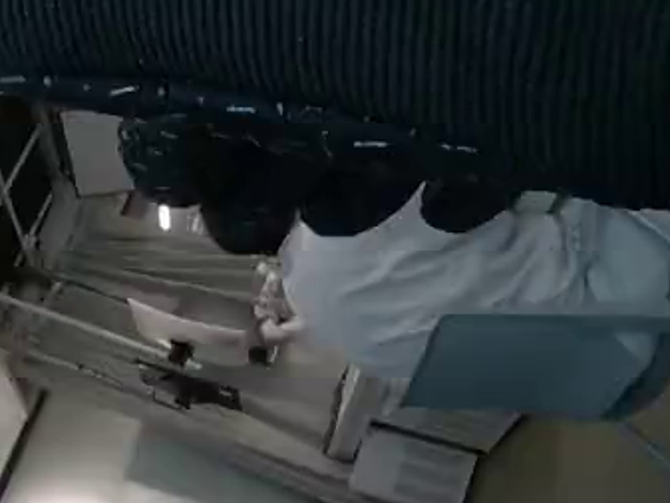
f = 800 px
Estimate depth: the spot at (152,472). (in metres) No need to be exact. 4.47 metres
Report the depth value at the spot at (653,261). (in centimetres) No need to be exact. 123 centimetres
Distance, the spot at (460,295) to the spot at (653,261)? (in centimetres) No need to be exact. 28 centimetres
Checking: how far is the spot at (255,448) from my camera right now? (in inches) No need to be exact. 172 inches
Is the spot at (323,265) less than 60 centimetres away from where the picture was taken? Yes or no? no
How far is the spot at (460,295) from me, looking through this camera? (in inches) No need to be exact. 50 inches
